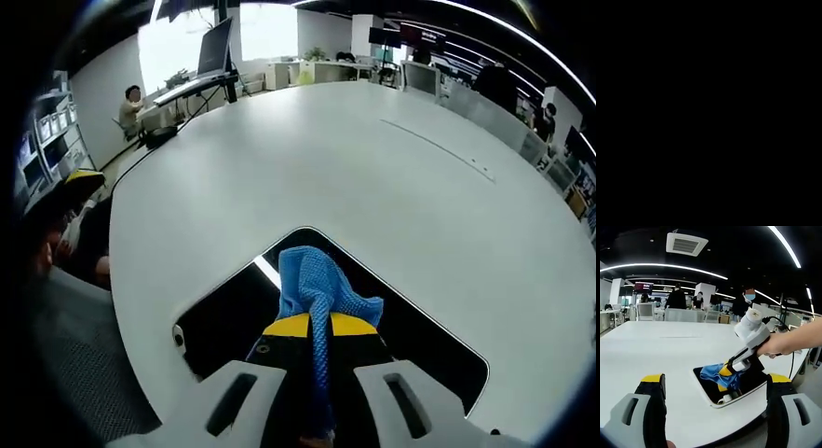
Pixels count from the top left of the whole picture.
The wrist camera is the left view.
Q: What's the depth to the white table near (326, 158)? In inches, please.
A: 10.5 in
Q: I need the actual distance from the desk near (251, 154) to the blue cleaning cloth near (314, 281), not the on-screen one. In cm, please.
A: 23.6 cm
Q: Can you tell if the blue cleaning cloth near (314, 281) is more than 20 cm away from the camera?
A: no
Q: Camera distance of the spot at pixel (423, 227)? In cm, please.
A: 18.3 cm
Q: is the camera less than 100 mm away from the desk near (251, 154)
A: no
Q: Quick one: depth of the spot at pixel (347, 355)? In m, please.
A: 0.065 m
